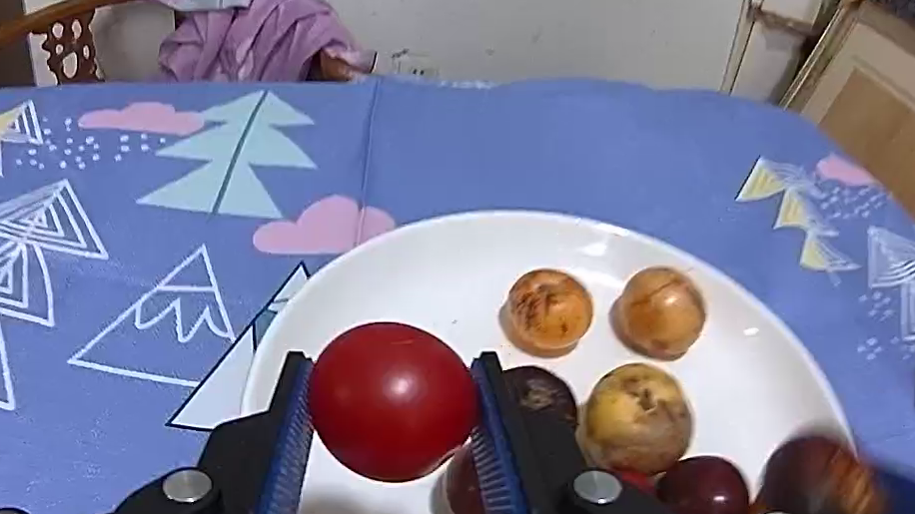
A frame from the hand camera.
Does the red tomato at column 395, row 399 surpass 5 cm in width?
Nope
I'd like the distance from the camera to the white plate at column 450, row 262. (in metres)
0.301 m
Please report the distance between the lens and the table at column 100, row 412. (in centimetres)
23.6 cm
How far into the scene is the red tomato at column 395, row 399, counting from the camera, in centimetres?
10.1 cm
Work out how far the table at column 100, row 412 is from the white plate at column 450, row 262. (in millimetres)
179 mm
